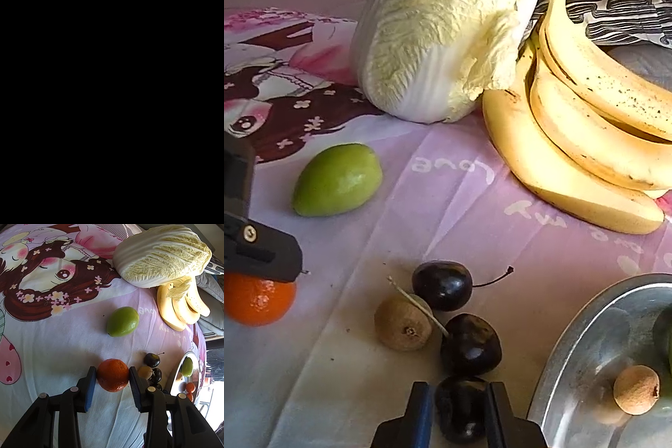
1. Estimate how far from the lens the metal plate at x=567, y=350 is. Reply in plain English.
About 5.0 inches.
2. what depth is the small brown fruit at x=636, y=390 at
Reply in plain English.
That's 5.3 inches.
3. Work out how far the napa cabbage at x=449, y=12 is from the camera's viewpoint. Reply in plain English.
About 6.9 inches.
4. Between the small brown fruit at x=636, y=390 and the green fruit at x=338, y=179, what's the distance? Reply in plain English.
Looks like 7.3 inches.
